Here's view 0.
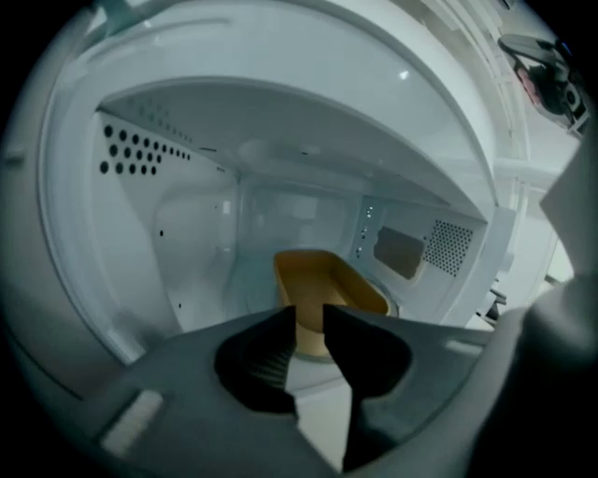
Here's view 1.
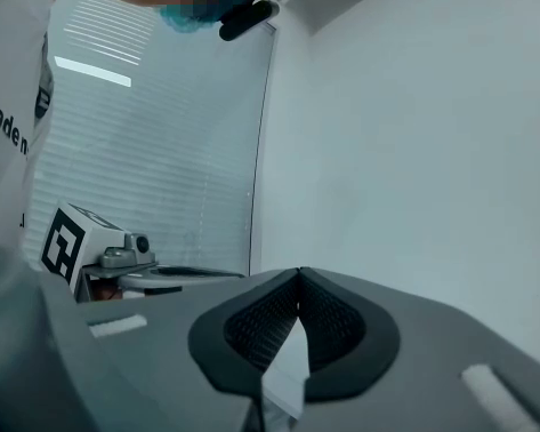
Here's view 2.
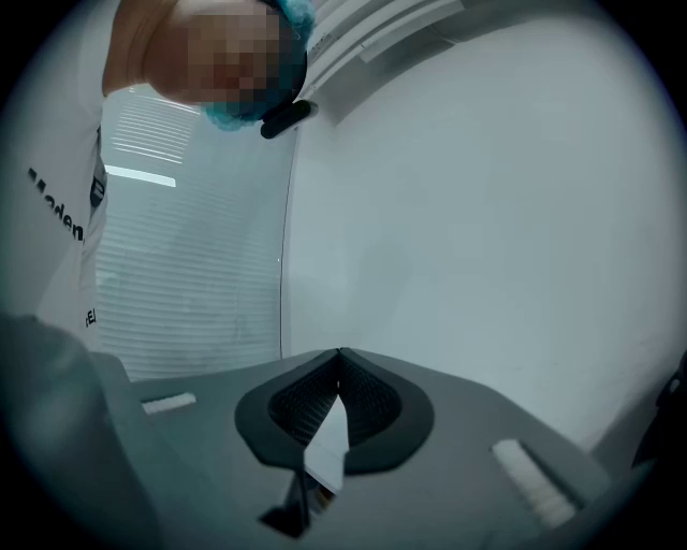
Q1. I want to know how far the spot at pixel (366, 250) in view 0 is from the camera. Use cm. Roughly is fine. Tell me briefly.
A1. I'd estimate 35 cm.

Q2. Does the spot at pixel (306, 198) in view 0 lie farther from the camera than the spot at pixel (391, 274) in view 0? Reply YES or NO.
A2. YES

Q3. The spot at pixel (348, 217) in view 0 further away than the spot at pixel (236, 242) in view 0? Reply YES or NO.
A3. YES

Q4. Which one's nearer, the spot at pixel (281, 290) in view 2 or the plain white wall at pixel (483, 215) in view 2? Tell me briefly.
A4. That's the plain white wall at pixel (483, 215) in view 2.

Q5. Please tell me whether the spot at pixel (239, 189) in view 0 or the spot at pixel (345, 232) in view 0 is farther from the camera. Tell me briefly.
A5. My answer is the spot at pixel (345, 232) in view 0.

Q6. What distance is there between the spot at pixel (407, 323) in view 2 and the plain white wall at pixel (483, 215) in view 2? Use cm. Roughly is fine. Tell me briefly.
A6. They're about 43 cm apart.

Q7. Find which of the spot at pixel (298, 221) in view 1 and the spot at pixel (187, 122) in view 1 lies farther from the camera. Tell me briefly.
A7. My answer is the spot at pixel (298, 221) in view 1.

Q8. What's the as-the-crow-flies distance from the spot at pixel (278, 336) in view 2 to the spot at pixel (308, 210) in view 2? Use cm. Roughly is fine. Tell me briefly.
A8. Roughly 60 cm in a straight line.

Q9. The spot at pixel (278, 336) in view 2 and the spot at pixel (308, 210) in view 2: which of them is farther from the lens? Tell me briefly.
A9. The spot at pixel (308, 210) in view 2 is the more distant one.

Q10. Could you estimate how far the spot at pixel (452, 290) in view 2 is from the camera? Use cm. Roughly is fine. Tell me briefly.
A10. The spot at pixel (452, 290) in view 2 sits about 44 cm away.

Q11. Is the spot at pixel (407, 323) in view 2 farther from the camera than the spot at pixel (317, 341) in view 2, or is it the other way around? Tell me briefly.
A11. That would be the spot at pixel (317, 341) in view 2.

